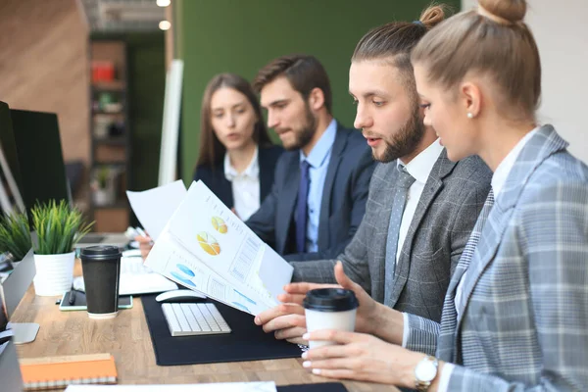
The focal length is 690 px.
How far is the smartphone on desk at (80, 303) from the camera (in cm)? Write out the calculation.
Edge pixels: (55, 302), (133, 302)
Real size ≈ 20.3 cm
Size in the image = 133 - 55 = 78 px
Distance = focal length × real size / size in the image = 690 × 20.3 / 78 = 179.6 cm
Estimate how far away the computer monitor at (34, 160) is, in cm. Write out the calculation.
Edge pixels: (13, 109), (30, 219)
Real size ≈ 36.2 cm
Size in the image = √((30 - 13)² + (219 - 109)²) = 111 px
Distance = focal length × real size / size in the image = 690 × 36.2 / 111 = 225.0 cm
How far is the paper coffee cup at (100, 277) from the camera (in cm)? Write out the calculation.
Edge pixels: (100, 245), (103, 317)
Real size ≈ 17.3 cm
Size in the image = √((103 - 100)² + (317 - 245)²) = 72 px
Distance = focal length × real size / size in the image = 690 × 17.3 / 72 = 165.8 cm
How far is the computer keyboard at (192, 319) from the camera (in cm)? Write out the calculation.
Edge pixels: (161, 305), (231, 331)
Real size ≈ 17.4 cm
Size in the image = √((231 - 161)² + (331 - 305)²) = 75 px
Distance = focal length × real size / size in the image = 690 × 17.4 / 75 = 160.1 cm
